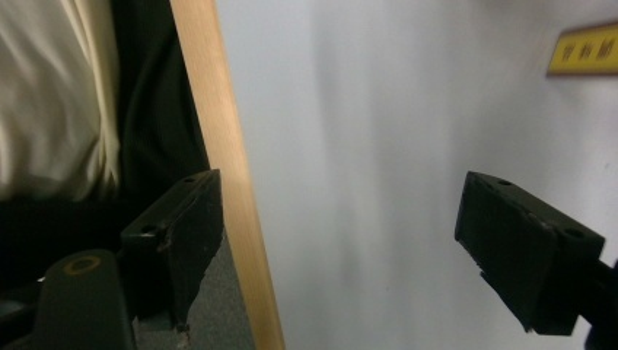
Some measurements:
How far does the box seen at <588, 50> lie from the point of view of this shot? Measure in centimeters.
13.7

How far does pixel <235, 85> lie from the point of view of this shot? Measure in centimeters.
18.7

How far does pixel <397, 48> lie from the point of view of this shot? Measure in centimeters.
17.0

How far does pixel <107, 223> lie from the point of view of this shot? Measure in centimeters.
29.2

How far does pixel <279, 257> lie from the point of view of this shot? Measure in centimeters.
21.8

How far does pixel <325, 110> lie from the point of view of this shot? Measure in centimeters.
18.5

